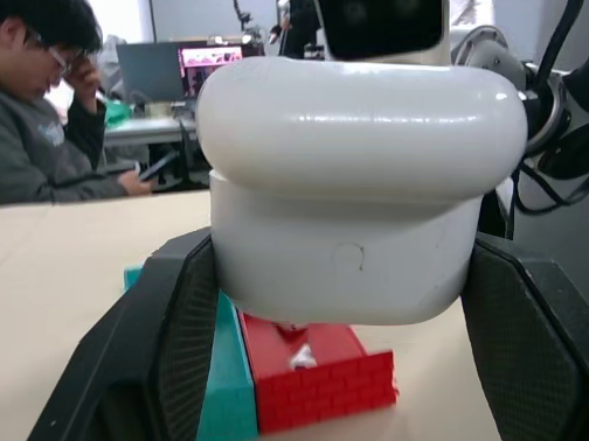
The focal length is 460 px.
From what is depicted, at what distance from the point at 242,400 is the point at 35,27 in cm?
89.8

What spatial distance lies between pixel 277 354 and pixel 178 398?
0.223 meters

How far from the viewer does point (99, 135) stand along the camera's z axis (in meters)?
1.084

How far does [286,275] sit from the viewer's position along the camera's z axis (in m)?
0.087

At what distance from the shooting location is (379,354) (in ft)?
0.756

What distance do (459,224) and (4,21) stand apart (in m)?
1.009

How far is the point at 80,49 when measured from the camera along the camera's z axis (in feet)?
2.928

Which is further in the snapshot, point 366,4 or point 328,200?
point 366,4

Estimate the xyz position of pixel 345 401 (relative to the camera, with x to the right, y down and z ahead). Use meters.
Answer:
(0.026, 0.094, 0.238)

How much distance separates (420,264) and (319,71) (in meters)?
0.038

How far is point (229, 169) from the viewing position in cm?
7.6

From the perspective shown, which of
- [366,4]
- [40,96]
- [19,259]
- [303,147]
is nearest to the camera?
[303,147]

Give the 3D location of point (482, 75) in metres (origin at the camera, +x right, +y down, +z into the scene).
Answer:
(0.032, -0.025, 0.078)

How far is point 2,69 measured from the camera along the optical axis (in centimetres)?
86.2

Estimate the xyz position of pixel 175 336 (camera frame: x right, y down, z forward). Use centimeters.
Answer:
(-1.7, 1.7, 6.9)

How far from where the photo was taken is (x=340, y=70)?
77 millimetres

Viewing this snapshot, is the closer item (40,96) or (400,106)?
(400,106)

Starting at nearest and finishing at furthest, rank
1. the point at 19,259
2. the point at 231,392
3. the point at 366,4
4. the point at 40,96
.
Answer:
1. the point at 366,4
2. the point at 231,392
3. the point at 19,259
4. the point at 40,96

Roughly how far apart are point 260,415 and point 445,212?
18.3cm

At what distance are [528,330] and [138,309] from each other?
5.7cm

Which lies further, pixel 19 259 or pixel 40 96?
pixel 40 96

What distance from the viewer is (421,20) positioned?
15.3cm

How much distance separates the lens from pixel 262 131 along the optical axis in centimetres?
7.2
